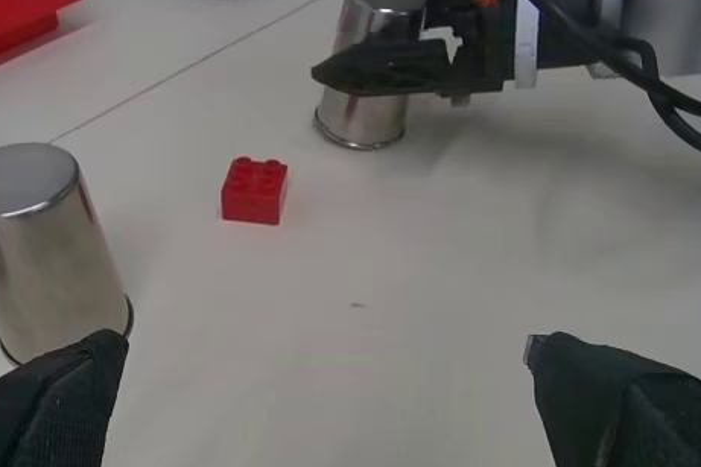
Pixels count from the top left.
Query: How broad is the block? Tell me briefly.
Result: Roughly 0.032 m.
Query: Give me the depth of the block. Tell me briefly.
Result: Around 0.312 m.
